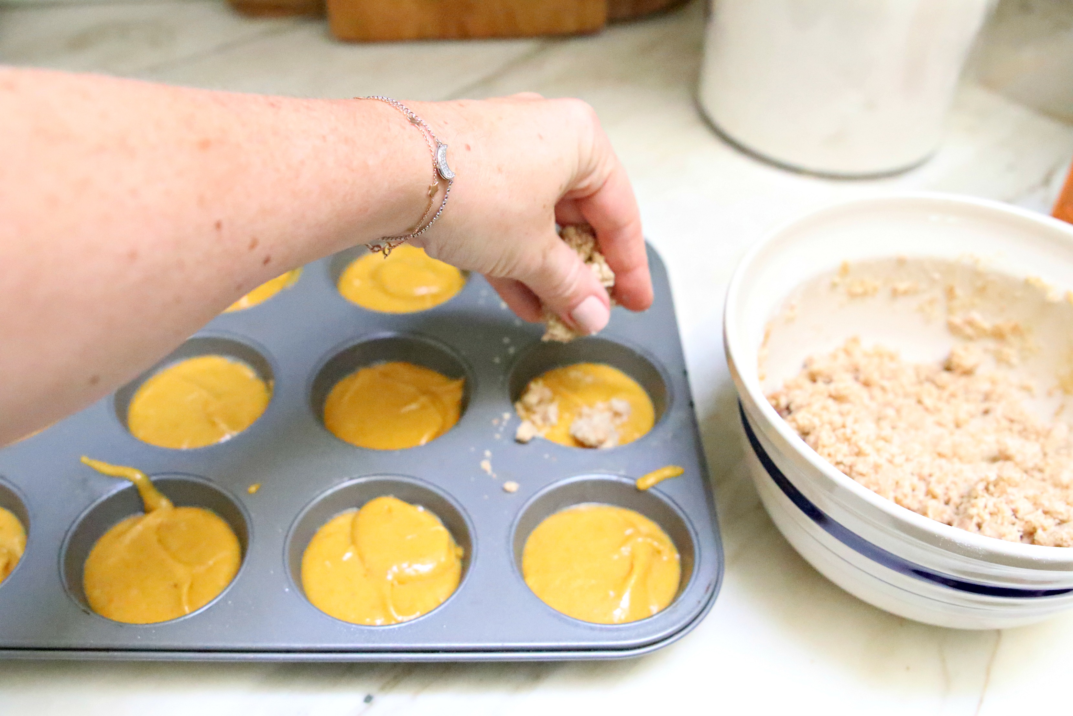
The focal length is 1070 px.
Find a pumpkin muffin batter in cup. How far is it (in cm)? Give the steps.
Position in the image: (159, 558)
Endpoints: (84, 576), (236, 539)
Span in the image = sqrt((236 - 84)^2 + (576 - 539)^2) = 156 px
Actual span ≈ 6.7 cm
Distance = focal length * actual span / span in the image = 1070 * 6.7 / 156 = 46.0 cm
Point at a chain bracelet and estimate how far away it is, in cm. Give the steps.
Position in the image: (432, 188)
Endpoints: (415, 237), (424, 121)
Span in the image = sqrt((424 - 415)^2 + (237 - 121)^2) = 116 px
Actual span ≈ 4.2 cm
Distance = focal length * actual span / span in the image = 1070 * 4.2 / 116 = 38.7 cm
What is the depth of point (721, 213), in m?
0.624
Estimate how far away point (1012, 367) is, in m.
0.499
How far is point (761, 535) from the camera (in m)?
0.462
